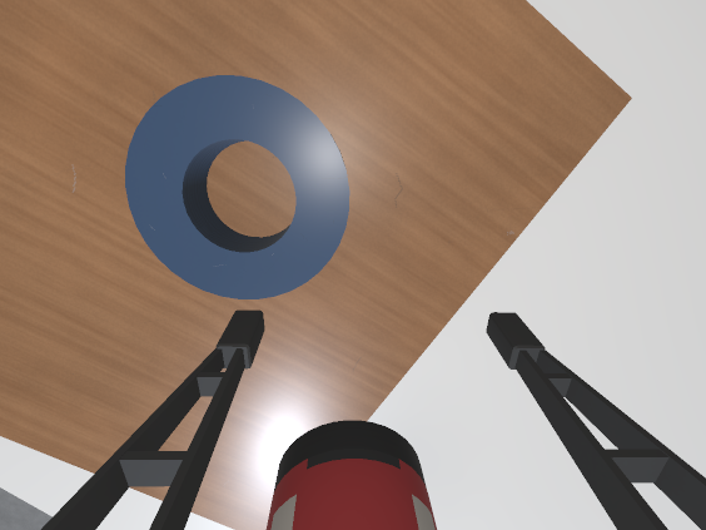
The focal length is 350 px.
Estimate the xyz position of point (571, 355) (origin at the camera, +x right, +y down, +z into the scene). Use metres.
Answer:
(0.090, 0.038, 0.144)

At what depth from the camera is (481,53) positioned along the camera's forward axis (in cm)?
10.7

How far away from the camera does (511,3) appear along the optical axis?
0.10m

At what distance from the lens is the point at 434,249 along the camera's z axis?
127mm

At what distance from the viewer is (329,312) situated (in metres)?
0.13

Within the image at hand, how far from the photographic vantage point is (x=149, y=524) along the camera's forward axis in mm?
166

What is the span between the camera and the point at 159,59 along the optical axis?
0.10m

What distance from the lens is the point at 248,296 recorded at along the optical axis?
110mm

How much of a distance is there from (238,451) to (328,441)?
0.04 meters

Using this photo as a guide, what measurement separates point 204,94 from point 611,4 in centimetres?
12.2

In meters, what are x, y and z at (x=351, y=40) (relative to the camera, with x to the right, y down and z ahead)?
(-0.001, -0.067, 0.105)

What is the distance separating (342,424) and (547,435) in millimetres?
93

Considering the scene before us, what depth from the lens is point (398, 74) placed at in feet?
0.36

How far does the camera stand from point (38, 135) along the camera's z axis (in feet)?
0.36

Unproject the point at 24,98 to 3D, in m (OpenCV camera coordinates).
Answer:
(-0.100, -0.051, 0.107)

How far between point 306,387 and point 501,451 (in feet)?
0.31

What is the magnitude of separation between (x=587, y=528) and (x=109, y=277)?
0.25 meters
